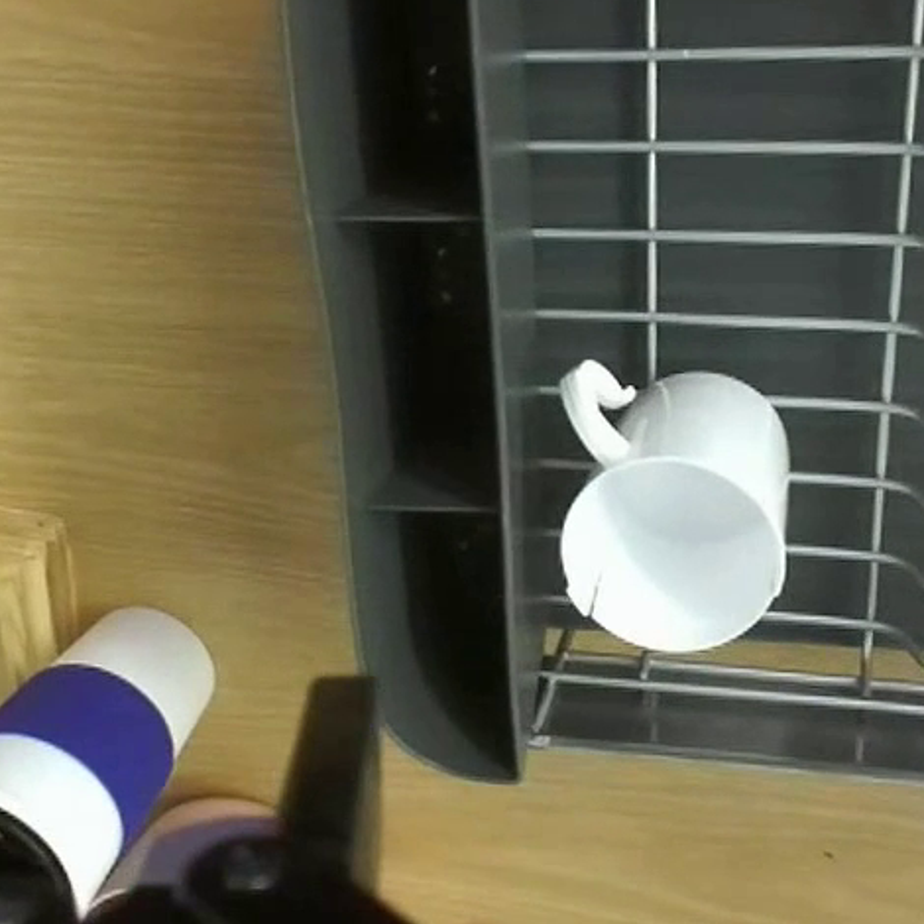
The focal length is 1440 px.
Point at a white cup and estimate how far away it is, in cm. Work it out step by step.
Position in the image: (673, 523)
Opposite edges: (674, 376), (674, 651)
Span in pixels = 651 − 376 = 275 px
True span ≈ 9.7 cm
Distance = focal length × true span / span in pixels = 1440 × 9.7 / 275 = 50.8 cm
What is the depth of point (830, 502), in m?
0.555
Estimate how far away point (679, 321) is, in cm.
52.0
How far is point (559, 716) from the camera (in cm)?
54.4
